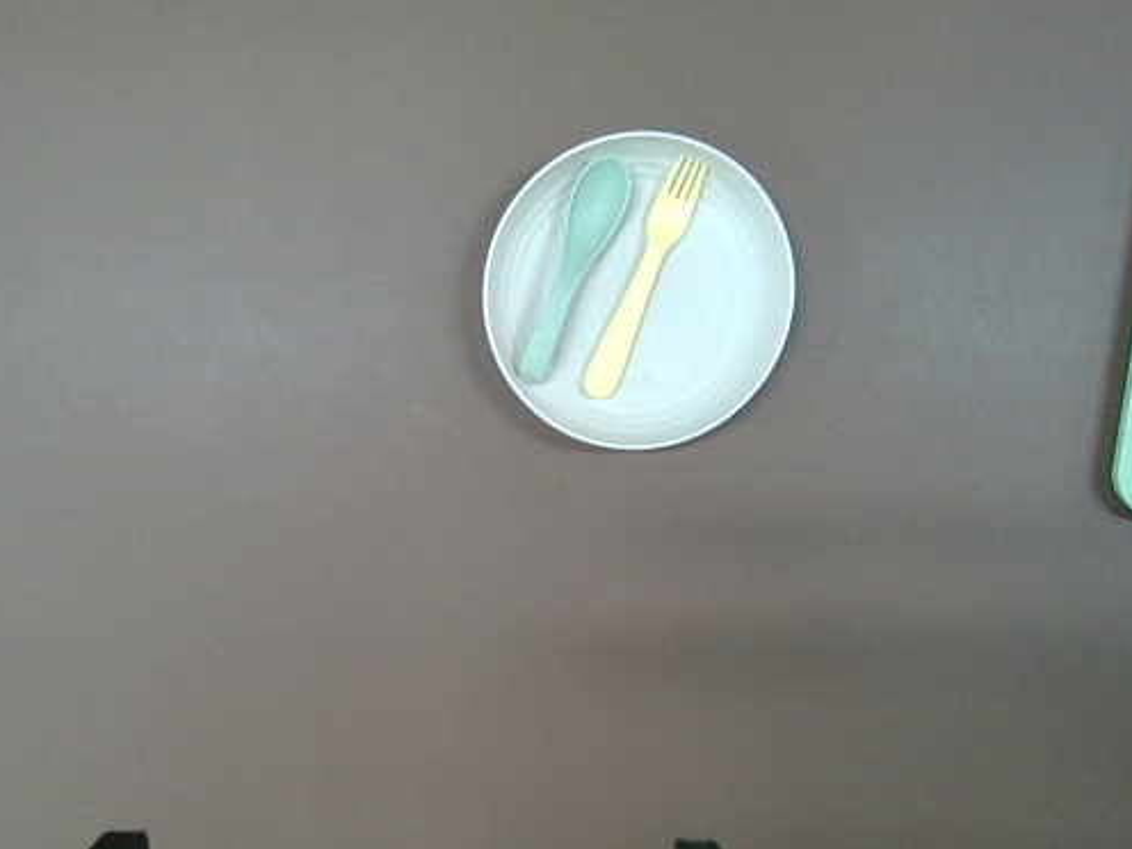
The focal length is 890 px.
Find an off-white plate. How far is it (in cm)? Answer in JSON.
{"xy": [717, 322], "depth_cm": 58.7}
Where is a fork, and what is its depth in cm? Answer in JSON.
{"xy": [676, 201], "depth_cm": 57.0}
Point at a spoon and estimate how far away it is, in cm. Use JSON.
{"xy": [601, 192], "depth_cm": 56.5}
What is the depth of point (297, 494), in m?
0.62
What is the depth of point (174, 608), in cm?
63.7
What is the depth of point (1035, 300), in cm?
58.0
